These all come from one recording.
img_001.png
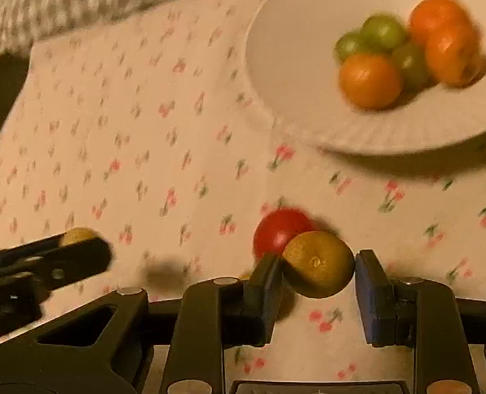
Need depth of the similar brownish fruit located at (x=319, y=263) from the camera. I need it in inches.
5.2
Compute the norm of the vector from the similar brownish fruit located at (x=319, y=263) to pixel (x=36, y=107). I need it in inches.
17.7
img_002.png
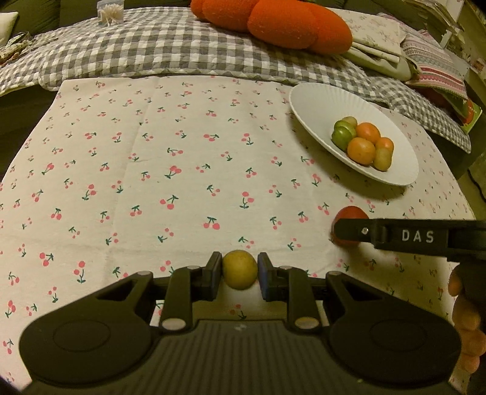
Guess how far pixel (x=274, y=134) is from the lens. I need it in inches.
10.7
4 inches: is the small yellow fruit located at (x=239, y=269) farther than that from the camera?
Yes.
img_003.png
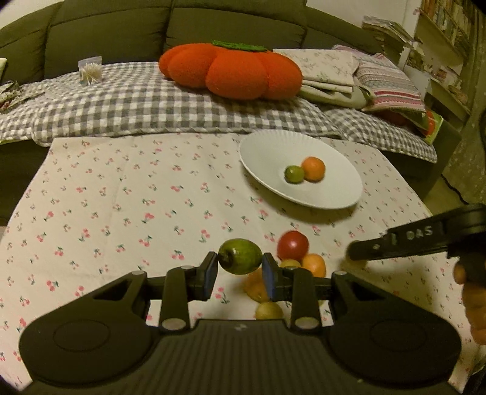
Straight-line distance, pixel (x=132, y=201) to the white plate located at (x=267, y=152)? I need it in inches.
9.4
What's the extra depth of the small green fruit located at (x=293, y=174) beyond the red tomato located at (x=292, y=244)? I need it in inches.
4.2
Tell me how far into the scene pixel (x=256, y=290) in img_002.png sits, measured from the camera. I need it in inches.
6.5
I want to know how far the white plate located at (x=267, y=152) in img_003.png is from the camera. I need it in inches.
15.2
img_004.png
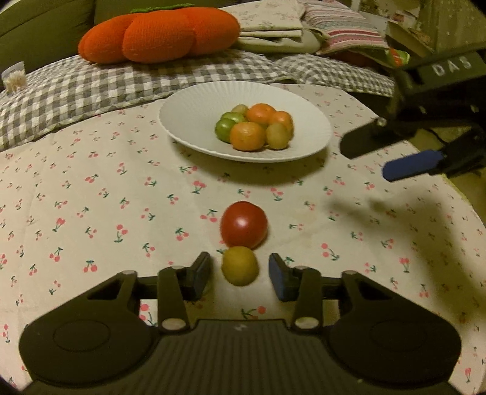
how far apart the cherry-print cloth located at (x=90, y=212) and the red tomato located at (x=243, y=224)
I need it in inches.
5.9
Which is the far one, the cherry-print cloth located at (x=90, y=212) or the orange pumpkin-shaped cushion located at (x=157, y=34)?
orange pumpkin-shaped cushion
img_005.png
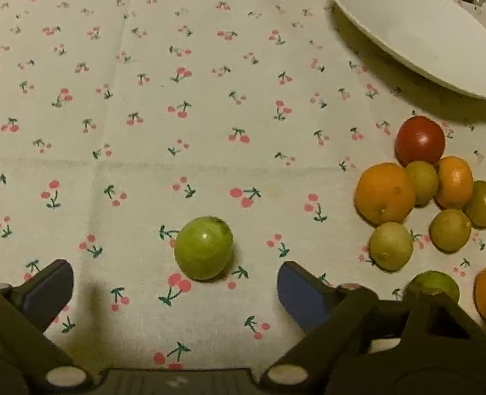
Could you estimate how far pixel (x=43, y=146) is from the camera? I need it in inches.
8.2
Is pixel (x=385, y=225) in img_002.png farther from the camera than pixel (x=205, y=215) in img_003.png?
No.
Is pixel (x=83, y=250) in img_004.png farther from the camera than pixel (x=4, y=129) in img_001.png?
No.
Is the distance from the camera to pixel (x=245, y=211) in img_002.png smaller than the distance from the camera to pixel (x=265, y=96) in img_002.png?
Yes.
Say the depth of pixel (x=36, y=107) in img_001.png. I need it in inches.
18.6
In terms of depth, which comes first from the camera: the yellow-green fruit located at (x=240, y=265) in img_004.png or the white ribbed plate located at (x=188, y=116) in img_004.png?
yellow-green fruit
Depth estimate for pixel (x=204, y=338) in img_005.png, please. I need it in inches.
6.7
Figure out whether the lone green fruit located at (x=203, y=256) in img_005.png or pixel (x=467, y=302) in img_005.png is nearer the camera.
lone green fruit located at (x=203, y=256) in img_005.png
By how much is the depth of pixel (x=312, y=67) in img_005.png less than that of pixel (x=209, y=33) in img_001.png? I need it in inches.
3.6
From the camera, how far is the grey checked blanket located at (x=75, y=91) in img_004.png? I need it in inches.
10.8
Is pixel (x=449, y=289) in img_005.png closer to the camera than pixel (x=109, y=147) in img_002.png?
Yes.
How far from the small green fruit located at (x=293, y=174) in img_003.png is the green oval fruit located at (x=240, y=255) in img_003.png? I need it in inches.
9.4
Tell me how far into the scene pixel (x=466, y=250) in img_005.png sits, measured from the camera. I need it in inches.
8.7
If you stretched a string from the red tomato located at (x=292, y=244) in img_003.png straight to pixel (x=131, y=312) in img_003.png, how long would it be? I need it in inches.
8.1
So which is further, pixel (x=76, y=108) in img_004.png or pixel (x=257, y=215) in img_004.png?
pixel (x=76, y=108) in img_004.png
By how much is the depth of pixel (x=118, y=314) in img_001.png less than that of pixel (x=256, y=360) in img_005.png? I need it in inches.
3.1
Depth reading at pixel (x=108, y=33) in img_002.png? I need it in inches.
11.1
